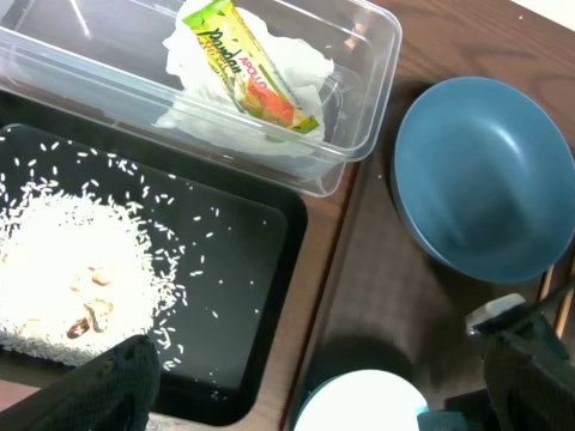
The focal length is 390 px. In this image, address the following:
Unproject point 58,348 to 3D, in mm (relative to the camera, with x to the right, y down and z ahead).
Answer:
(-173, 101, 307)

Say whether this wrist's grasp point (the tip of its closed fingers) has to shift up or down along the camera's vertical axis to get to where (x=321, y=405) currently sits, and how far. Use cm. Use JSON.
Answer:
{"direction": "down", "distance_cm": 11.5}

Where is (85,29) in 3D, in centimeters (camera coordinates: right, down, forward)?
(-18.3, -16.9, 36.6)

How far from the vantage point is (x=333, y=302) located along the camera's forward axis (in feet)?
1.15

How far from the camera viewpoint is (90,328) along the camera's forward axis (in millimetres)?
313

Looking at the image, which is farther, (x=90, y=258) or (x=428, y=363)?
(x=428, y=363)

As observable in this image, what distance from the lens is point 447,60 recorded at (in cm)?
43.0

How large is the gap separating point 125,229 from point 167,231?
0.03 metres

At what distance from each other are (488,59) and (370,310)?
328 millimetres

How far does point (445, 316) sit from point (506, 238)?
106mm

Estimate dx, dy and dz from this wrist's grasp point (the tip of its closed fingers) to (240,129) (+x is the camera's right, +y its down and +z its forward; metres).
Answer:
(-0.041, -0.097, 0.197)

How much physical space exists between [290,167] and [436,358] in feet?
0.74

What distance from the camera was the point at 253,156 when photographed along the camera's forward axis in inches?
13.35

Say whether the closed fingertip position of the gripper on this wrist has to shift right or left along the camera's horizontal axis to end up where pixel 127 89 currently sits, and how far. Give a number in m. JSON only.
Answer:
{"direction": "left", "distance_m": 0.112}

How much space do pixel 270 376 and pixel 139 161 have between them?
0.22m

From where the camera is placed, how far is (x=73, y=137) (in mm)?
339

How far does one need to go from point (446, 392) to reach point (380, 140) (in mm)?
251

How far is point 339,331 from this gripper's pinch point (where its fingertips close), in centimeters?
26.4

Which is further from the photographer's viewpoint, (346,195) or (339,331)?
(346,195)

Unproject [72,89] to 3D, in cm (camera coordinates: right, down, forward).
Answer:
(-16.4, -9.7, 31.0)

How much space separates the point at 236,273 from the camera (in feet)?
1.12

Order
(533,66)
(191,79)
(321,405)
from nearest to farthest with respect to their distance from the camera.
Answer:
(321,405) → (191,79) → (533,66)

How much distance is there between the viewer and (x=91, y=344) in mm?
311

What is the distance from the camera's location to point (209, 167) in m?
0.34

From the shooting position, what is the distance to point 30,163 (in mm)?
333

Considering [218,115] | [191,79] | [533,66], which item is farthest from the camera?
[533,66]

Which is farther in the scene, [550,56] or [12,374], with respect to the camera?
[550,56]
